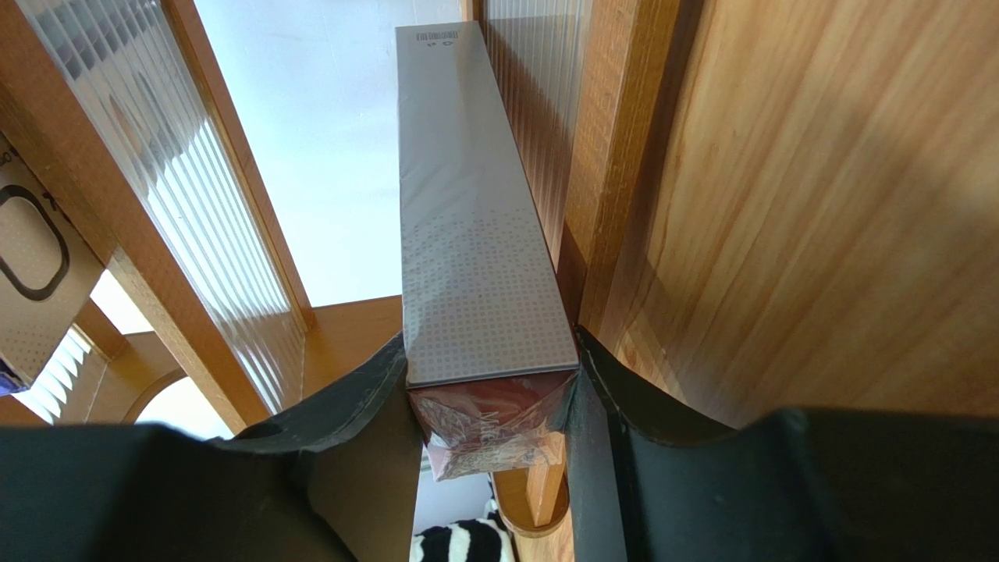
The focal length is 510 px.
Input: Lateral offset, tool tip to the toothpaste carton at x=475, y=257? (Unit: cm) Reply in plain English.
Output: That's 0.4 centimeters to the left.
